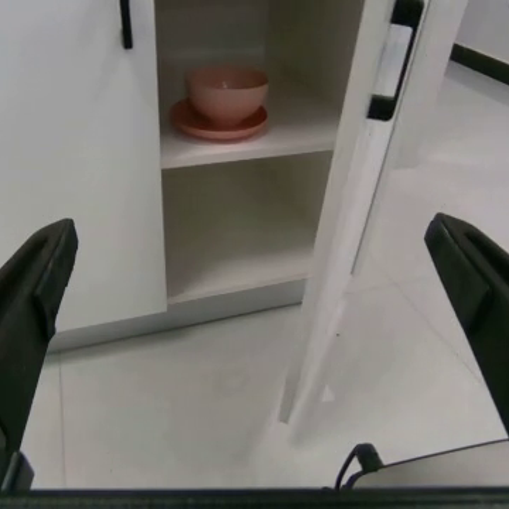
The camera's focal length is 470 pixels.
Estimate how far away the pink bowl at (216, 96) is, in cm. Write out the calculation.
Physical size ≈ 11.9 cm
Edge pixels: (188, 96), (265, 96)
Size in the image = 265 - 188 = 77 px
Depth = focal length · physical size / size in the image = 470 · 11.9 / 77 = 72.6 cm
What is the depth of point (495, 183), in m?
1.445
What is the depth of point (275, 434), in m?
0.773
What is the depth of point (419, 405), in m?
0.831
